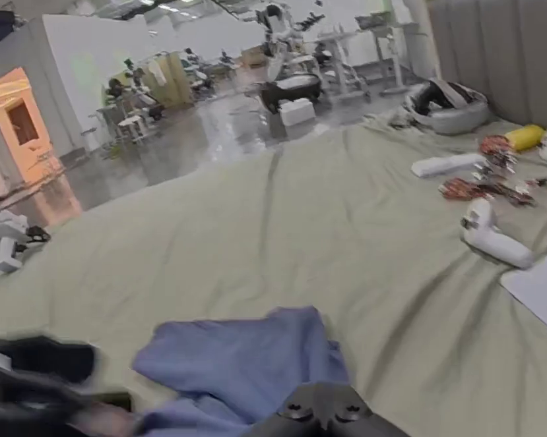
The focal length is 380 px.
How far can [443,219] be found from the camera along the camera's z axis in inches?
21.50

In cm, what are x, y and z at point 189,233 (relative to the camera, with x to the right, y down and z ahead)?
(-18.1, 3.1, 79.2)

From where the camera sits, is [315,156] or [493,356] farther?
[315,156]

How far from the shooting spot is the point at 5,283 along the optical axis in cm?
93.3

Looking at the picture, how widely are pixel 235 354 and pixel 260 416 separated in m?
0.11

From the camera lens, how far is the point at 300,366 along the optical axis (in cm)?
38.6

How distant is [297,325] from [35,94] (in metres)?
7.89

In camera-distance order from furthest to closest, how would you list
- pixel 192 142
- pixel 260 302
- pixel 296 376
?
1. pixel 192 142
2. pixel 260 302
3. pixel 296 376

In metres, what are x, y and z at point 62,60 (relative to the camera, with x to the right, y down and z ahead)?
(-4.042, -2.948, 6.044)

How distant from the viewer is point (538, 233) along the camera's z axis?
43.6 cm

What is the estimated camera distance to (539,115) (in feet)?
2.16

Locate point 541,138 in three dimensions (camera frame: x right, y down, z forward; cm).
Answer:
(55.2, -17.5, 63.7)

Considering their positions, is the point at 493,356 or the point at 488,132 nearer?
the point at 493,356

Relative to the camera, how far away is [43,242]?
44.51 inches

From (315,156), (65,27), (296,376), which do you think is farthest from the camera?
(65,27)

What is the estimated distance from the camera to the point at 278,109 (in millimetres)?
4181

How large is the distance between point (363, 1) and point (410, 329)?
20.101ft

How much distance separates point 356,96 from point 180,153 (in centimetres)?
210.1

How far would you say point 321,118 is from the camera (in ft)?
11.58

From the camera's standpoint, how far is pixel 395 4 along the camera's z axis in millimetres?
3329

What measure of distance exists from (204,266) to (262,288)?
152 mm

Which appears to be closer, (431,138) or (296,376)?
(296,376)

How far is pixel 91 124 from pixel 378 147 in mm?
7015
